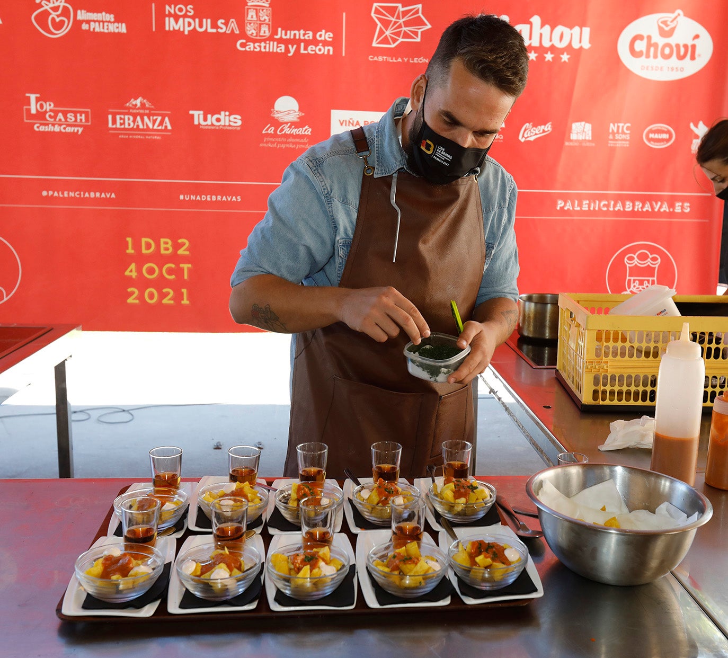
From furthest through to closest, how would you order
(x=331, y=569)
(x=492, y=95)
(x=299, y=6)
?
(x=299, y=6), (x=492, y=95), (x=331, y=569)

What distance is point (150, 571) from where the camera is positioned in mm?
1097

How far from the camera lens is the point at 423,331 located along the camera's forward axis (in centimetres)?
160

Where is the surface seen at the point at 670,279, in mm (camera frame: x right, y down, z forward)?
(2127, -344, 4801)

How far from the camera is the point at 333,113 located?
4.45 meters

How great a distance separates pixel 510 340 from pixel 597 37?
259 cm

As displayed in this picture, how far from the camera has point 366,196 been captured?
1.85 meters

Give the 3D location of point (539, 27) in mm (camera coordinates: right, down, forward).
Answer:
(1133, -1943, 4461)

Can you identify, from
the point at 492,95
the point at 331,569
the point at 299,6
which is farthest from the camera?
the point at 299,6

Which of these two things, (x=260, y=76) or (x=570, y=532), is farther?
(x=260, y=76)

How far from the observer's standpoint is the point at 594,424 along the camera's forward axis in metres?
1.99

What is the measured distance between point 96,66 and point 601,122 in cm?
324

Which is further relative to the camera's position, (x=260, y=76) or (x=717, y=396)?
(x=260, y=76)

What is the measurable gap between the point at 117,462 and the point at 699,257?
3992mm

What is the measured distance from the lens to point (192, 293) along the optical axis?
4.55 meters

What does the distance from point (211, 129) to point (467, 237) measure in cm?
291

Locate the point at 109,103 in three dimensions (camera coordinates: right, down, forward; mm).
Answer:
(-1575, -1401, 4289)

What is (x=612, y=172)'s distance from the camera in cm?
465

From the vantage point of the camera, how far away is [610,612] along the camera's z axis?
111 centimetres

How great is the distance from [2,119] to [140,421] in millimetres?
2050

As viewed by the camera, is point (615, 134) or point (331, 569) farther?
point (615, 134)

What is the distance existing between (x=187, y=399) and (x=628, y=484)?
3.81m

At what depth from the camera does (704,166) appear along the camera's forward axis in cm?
270
